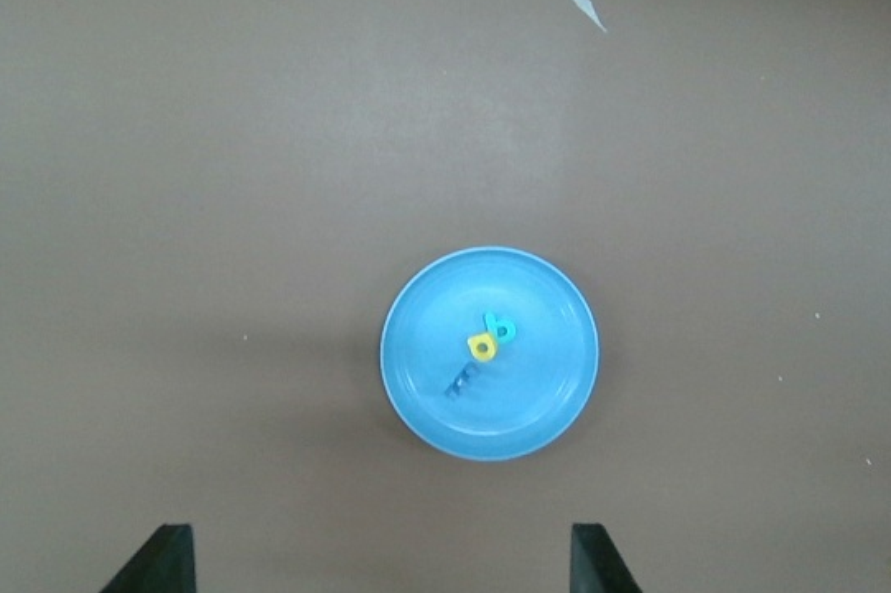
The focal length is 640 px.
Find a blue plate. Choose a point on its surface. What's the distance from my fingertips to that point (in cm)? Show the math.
Where the fingertips would meet: pixel (385, 538), depth ≈ 16.4 cm
Blue plate: pixel (476, 406), depth ≈ 59.9 cm
Forward = object depth - fingertip depth = 59.9 - 16.4 = 43.5 cm
Right of the fingertips ≈ 5.9 cm
Down from the fingertips ≈ 4.0 cm
Total distance = sqrt(forward^2 + right^2 + down^2) = sqrt(43.5^2 + 5.9^2 + 4.0^2) = 44.1 cm
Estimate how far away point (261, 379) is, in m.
0.601
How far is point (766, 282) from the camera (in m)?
0.595
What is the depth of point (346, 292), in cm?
59.1
